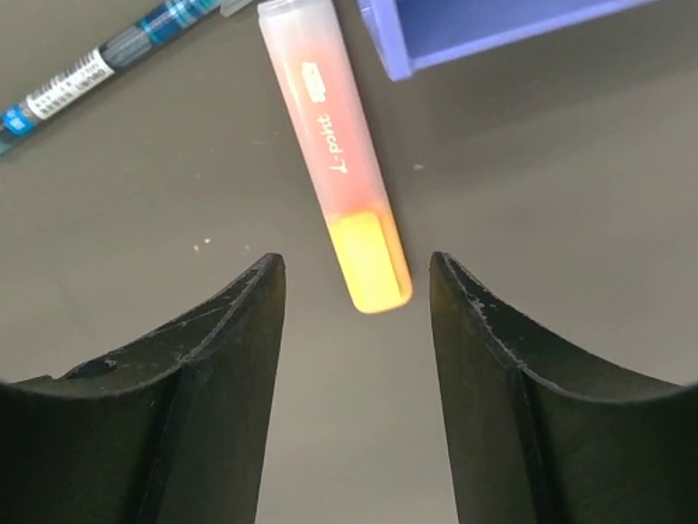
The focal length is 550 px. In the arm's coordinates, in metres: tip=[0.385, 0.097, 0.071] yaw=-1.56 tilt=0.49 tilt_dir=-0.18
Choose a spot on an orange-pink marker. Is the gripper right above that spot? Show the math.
Orange-pink marker: at (300, 24)
Going straight down, the gripper lands at: (345, 207)
Offset right in the picture ≈ -0.013 m
Offset up in the picture ≈ 0.060 m
Picture right, in the arm's axes = (cos(yaw), sin(yaw)) = (cos(-1.56), sin(-1.56)) = (0.011, -1.000)
Picture up, in the arm's axes = (-sin(yaw), cos(yaw)) = (1.000, 0.011)
Move = offset right * picture right + offset up * picture up = -0.013 * (0.011, -1.000) + 0.060 * (1.000, 0.011) = (0.060, 0.014) m
Target = tip + move = (0.385, 0.097) + (0.060, 0.014) = (0.445, 0.111) m
Length of the move = sqrt(0.060^2 + 0.014^2) = 0.062 m
Lined up (within 0.02 m)? 0.062 >= 0.02, so no
